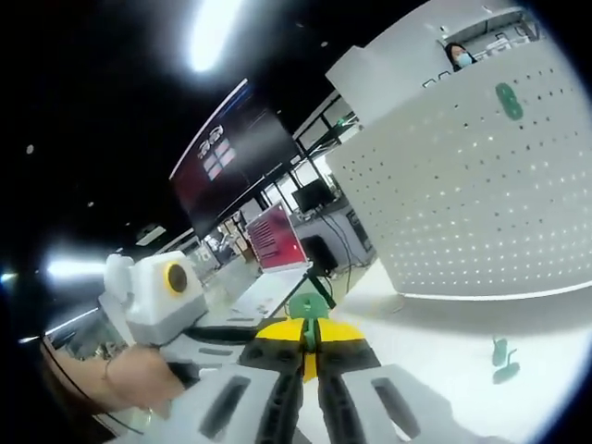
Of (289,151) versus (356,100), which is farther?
(356,100)

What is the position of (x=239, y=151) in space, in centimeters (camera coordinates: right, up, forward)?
(-22.1, 24.5, 57.1)

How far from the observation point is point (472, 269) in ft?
0.799

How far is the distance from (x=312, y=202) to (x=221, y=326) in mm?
2869

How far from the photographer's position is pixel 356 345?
7.2 cm

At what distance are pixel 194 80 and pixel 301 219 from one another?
2.515 meters

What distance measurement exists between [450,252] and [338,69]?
3026 mm

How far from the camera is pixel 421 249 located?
0.316 m

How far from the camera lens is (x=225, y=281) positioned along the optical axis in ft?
13.455

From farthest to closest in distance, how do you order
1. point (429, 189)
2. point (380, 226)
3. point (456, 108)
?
point (380, 226) → point (429, 189) → point (456, 108)

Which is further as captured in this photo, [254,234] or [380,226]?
[254,234]

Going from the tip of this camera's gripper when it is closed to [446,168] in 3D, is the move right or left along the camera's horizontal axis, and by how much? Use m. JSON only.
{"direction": "right", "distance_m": 0.180}

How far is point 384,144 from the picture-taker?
26.6 cm

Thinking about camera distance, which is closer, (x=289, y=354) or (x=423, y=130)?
(x=289, y=354)

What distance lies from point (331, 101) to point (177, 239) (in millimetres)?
5616

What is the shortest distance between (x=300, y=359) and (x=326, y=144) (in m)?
4.473

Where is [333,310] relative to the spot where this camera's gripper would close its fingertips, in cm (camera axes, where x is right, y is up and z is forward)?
(6.5, -19.2, 41.5)

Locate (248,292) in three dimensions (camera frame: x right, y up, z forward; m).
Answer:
(-0.255, -0.282, 0.784)

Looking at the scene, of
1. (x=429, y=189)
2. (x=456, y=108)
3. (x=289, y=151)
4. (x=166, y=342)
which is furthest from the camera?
(x=289, y=151)

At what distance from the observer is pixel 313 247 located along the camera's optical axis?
2.669m

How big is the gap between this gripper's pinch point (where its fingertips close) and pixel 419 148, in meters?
0.243

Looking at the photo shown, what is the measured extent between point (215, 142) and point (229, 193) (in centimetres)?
19.6

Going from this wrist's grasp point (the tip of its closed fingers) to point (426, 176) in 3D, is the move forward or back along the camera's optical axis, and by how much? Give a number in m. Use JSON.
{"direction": "forward", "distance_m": 0.114}

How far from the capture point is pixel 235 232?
4.548 m

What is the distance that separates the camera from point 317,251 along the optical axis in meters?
2.645

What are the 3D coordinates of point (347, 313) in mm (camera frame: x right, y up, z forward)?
(108, -235, 493)

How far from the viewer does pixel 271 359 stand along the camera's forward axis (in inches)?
2.37
